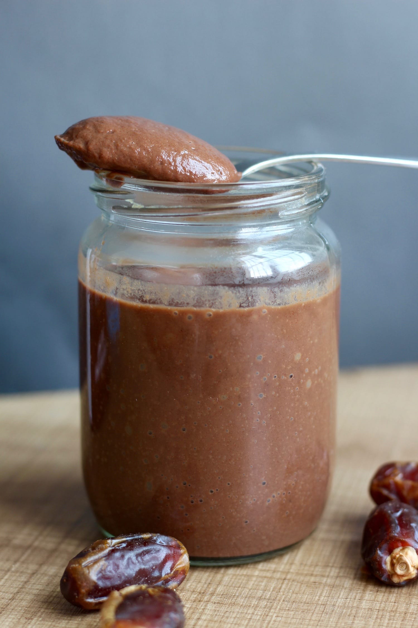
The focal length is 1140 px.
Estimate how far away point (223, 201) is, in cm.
31.5
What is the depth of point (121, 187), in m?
0.324
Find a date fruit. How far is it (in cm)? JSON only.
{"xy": [123, 568], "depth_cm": 30.9}
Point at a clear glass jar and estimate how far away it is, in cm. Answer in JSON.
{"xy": [210, 360], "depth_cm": 31.9}
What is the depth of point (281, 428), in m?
0.332
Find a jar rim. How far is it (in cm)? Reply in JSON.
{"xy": [218, 197], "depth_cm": 31.4}
